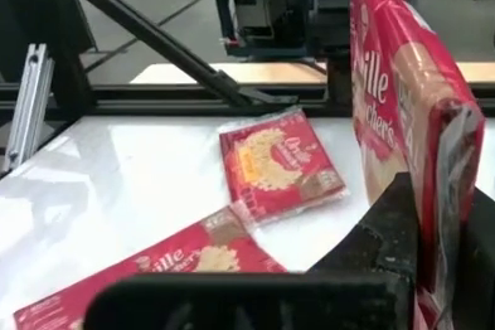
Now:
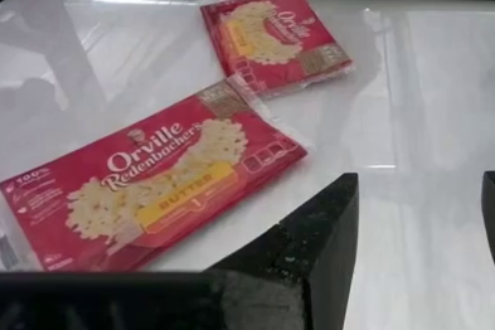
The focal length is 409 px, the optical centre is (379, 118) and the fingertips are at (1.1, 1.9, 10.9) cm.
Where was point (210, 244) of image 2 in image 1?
out of view
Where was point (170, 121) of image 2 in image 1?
[174, 248]
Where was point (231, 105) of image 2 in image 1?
[230, 231]
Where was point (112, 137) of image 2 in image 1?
[122, 264]
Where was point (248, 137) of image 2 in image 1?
[240, 264]
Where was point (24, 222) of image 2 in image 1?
out of view
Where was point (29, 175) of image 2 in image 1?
[42, 304]
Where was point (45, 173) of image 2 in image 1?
[56, 301]
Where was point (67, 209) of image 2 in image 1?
out of view
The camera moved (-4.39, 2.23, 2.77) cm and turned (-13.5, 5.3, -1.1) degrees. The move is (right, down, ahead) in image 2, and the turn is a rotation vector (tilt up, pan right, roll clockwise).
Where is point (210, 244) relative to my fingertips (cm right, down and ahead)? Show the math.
In image 1: out of view, so can't triangulate
Depth ~ 24.5 cm
Right of the camera = (x - centre x) * depth / focal length = (210 - 379) * 24.5 / 409 = -10.1 cm
Down from the camera = (y - centre y) * depth / focal length = (244 - 118) * 24.5 / 409 = 7.5 cm
From the fingertips = (right, down, depth) - fingertips = (-10.1, 7.5, 24.5) - (1.1, 1.9, 10.9) = (-11.2, 5.6, 13.6) cm
Would the fingertips close on that exact spot? no
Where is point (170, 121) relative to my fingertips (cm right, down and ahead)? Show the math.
In image 1: (174, 248)
Lens distortion: small
Corrected for the turn = (174, 248) rotated by (13.5, -5.3, 1.1) degrees = (133, 147)
Disparity in x = 133 - 170 = -37 px
Pixels from centre = 133 - 379 = -246 px
Depth = (focal length * move right - pixels from centre * move ahead) / disparity = (409 * (-4.39) - (-246) * 2.77) / (-37) = (-1795.51 - (-681.42)) / (-37) = -1114.09 / (-37) = 30.1 cm
Right of the camera = (x - centre x) * depth / focal length = (170 - 379) * 30.1 / 409 = -15.4 cm
Down from the camera = (y - centre y) * depth / focal length = (121 - 118) * 30.1 / 409 = 0.2 cm
From the fingertips = (right, down, depth) - fingertips = (-15.4, 0.2, 30.1) - (1.1, 1.9, 10.9) = (-16.5, -1.7, 19.2) cm
Would the fingertips close on that exact spot? no
